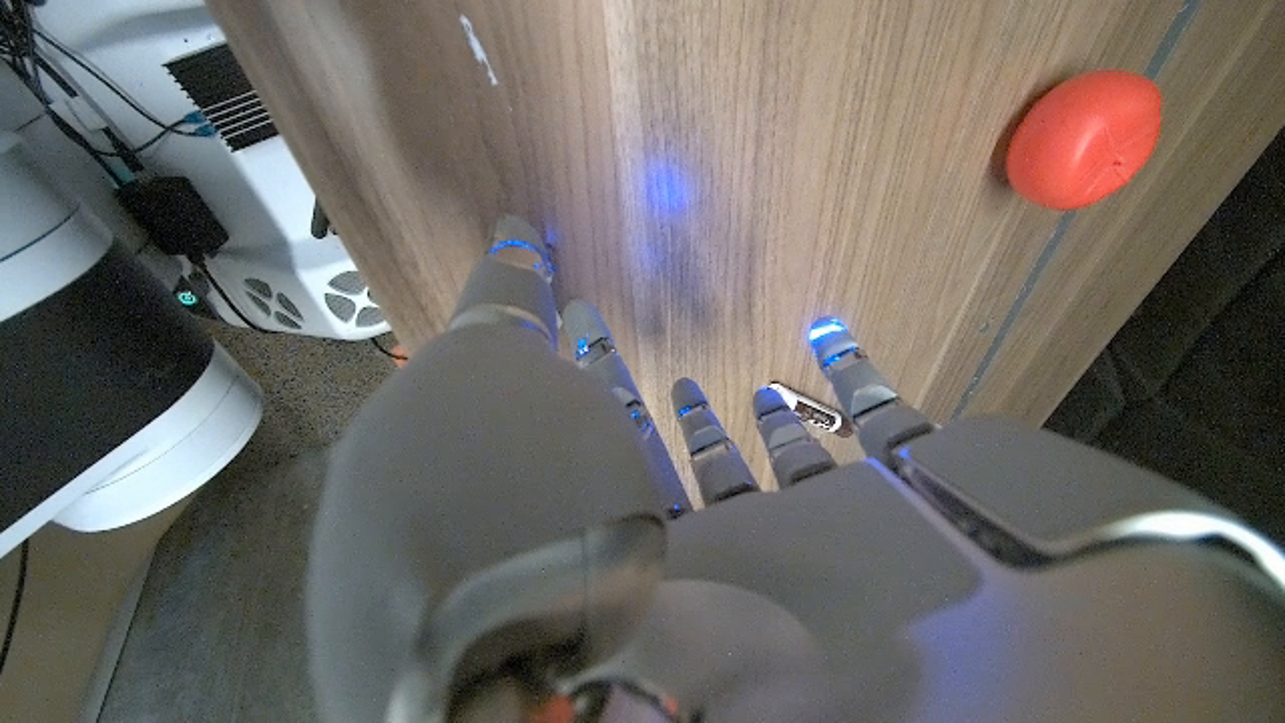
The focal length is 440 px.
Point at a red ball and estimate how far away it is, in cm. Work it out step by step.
Pixel: (1087, 137)
Edges: (1041, 94), (1127, 181)
Apparent span = √((1127 - 1041)² + (181 - 94)²) = 122 px
Actual span ≈ 6.4 cm
Distance from the camera = focal length × actual span / apparent span = 440 × 6.4 / 122 = 23.1 cm
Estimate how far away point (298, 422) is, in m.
1.20
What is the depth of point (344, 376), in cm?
117.2
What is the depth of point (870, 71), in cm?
20.4
